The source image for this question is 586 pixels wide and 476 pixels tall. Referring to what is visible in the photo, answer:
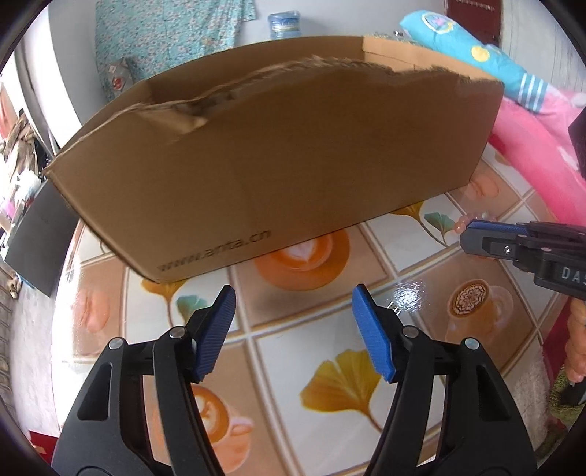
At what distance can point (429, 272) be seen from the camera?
0.423 feet

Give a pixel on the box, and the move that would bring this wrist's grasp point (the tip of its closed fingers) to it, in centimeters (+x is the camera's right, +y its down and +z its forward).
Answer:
(293, 165), offset (0.0, -6.6, -3.0)

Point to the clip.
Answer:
[395,306]

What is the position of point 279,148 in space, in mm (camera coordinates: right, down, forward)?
(-6, -36, 91)

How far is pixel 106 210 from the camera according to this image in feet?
0.259

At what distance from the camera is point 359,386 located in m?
0.094

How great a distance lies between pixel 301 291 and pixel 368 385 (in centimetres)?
6.8

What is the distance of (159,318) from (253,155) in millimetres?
123

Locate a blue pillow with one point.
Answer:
(476, 55)

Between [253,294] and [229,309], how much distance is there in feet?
0.104

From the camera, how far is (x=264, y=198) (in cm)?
11.1

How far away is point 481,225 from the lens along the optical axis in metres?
0.117

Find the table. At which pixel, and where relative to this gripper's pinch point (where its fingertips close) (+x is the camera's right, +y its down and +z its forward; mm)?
(286,366), offset (-4, 37, -25)

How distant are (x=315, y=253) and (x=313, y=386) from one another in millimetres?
83

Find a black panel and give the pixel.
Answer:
(37, 238)

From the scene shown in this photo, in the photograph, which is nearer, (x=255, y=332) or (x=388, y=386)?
(x=388, y=386)

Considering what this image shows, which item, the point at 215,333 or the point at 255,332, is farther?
the point at 255,332

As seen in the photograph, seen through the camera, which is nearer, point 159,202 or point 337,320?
point 159,202

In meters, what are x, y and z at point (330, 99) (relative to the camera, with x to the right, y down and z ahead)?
(0.014, -0.054, 0.078)

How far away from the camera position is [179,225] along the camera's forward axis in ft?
0.343

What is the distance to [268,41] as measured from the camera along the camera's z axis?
0.201 metres

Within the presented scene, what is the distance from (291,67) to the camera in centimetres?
6.4

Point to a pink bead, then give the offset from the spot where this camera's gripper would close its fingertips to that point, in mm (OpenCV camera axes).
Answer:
(462,222), offset (134, -44, 12)
